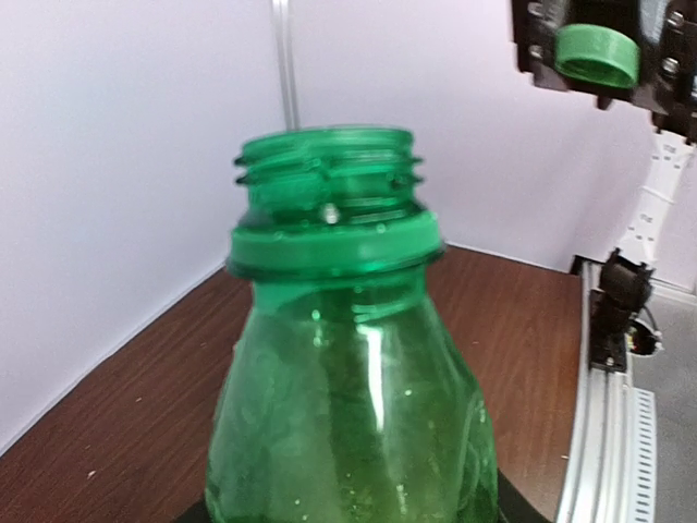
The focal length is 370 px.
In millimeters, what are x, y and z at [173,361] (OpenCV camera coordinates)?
(-297, 143, 529)

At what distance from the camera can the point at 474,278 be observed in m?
0.672

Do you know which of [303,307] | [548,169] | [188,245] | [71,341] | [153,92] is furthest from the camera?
[188,245]

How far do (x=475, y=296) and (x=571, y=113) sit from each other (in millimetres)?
389

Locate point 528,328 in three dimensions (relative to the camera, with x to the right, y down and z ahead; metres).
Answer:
(0.279, 0.091, 0.551)

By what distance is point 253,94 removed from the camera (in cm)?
73.6

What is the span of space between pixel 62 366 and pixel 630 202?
108.2 centimetres

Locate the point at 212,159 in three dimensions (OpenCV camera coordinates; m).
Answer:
(-0.299, -0.233, 0.692)

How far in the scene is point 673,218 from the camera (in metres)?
0.533

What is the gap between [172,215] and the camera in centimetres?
63.7

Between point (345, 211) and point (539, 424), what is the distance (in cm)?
46.9

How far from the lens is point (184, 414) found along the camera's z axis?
0.447 meters

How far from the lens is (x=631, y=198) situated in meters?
0.569

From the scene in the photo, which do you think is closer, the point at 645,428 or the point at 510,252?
the point at 645,428

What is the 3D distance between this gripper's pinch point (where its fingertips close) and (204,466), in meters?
0.394

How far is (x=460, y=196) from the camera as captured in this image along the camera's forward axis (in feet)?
2.496

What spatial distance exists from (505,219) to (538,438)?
1.574 ft

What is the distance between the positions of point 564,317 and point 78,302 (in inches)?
32.59

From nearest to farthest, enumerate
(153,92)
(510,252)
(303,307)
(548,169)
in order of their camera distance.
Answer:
(303,307)
(153,92)
(548,169)
(510,252)

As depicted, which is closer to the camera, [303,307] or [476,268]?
[303,307]

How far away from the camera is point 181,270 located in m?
0.685

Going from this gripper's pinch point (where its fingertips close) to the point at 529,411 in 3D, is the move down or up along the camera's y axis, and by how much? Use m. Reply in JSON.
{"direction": "down", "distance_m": 0.129}

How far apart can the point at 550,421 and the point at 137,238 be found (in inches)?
28.21

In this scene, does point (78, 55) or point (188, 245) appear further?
point (188, 245)

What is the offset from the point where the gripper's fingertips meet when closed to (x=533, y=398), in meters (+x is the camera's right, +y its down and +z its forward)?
(0.237, 0.118, 0.348)

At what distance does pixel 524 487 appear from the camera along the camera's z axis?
1.112ft

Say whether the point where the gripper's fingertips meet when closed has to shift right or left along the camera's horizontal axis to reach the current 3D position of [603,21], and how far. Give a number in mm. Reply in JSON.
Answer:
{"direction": "right", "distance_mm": 112}
